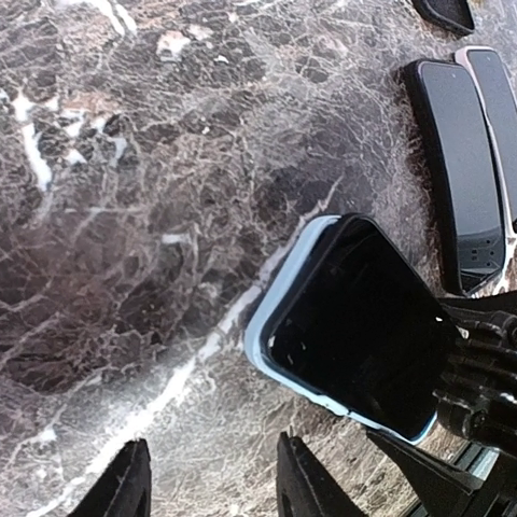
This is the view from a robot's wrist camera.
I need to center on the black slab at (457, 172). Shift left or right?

right

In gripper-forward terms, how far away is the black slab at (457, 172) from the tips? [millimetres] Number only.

126

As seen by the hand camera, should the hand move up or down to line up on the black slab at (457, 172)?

up

